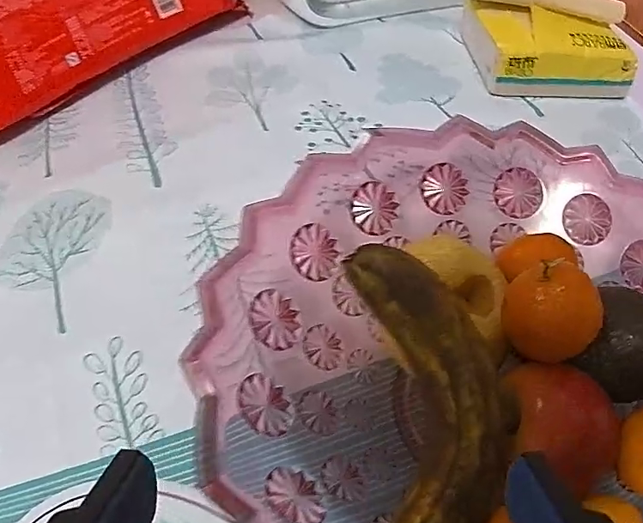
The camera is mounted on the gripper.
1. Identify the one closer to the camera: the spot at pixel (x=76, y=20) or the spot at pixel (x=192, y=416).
The spot at pixel (x=192, y=416)
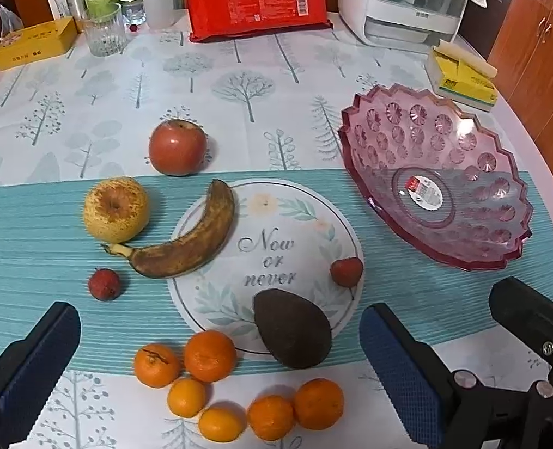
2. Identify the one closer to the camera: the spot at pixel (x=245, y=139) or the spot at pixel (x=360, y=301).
The spot at pixel (x=360, y=301)
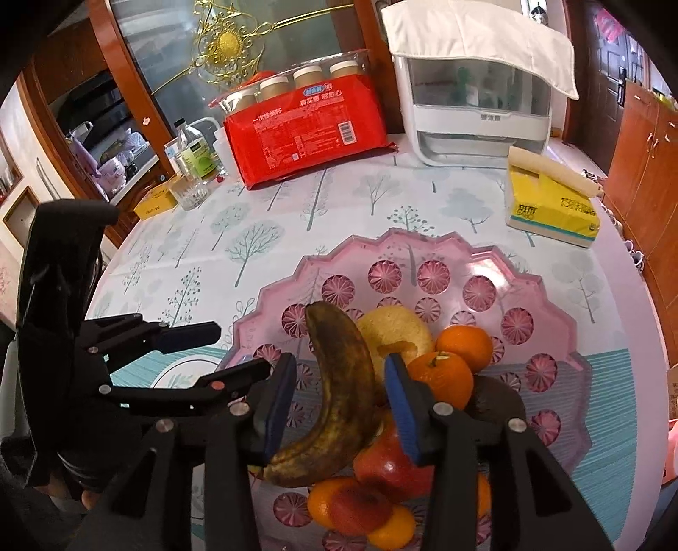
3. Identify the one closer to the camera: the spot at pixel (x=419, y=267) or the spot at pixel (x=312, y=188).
The spot at pixel (x=419, y=267)
